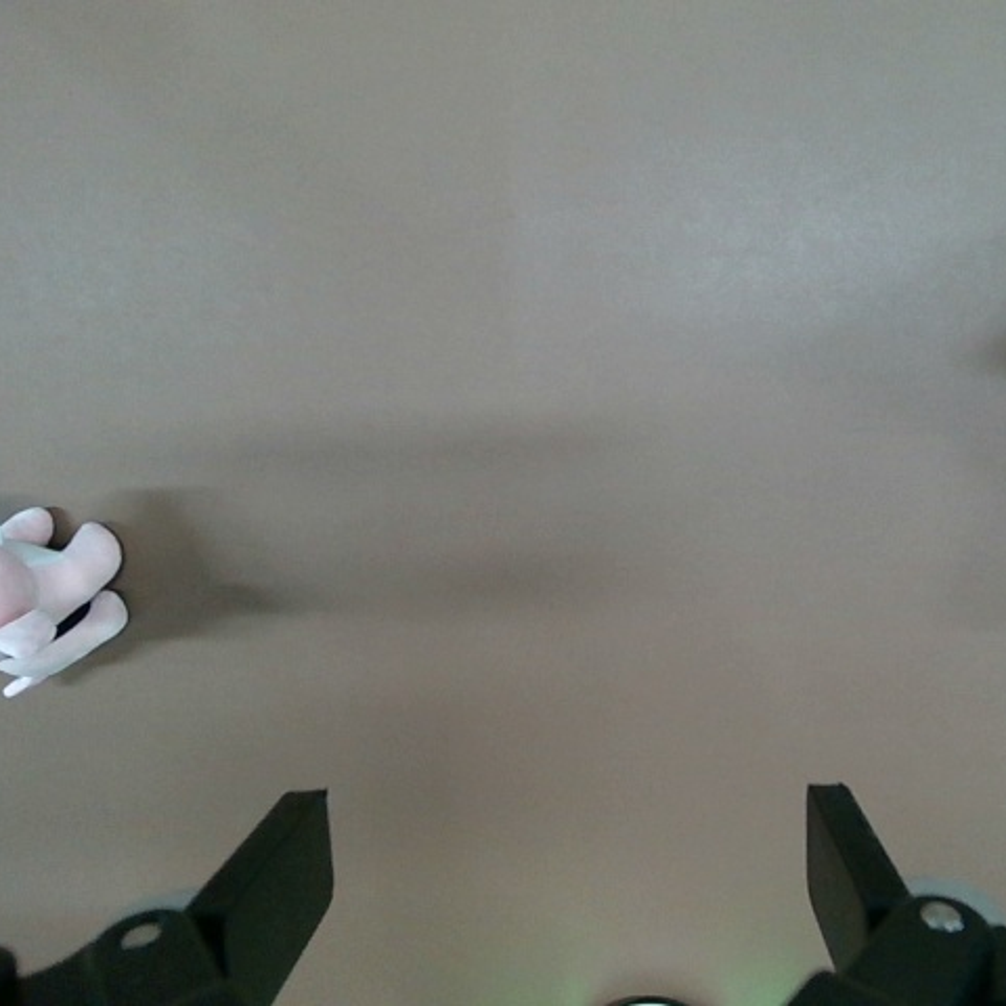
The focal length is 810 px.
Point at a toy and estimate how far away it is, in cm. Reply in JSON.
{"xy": [19, 623], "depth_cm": 49.7}
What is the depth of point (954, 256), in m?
0.56
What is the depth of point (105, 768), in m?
0.66
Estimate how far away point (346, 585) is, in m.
0.62
